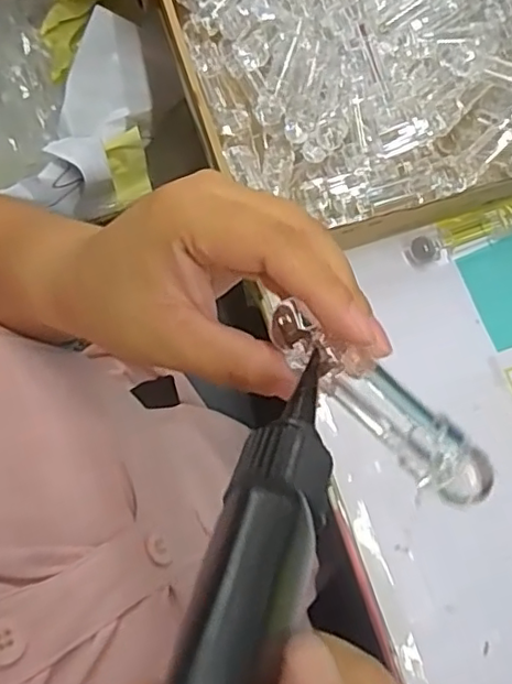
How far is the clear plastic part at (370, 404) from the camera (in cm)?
22.2
